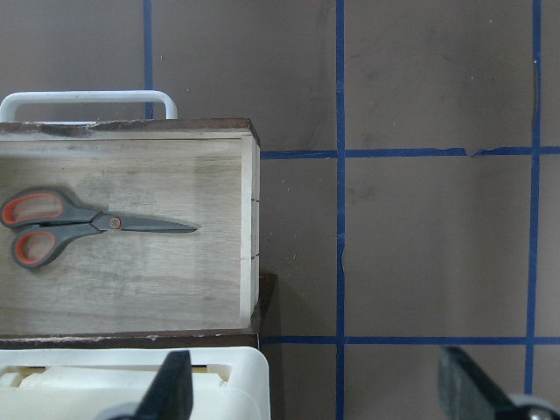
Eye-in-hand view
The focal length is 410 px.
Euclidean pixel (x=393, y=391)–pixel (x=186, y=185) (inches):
14.6
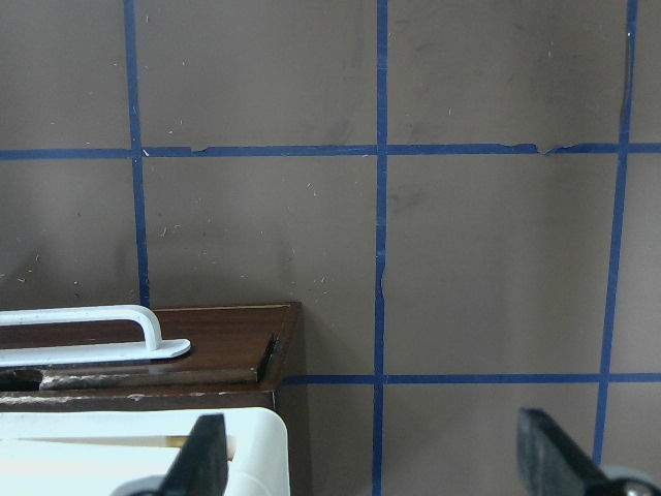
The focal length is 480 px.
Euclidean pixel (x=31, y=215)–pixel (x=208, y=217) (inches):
7.1
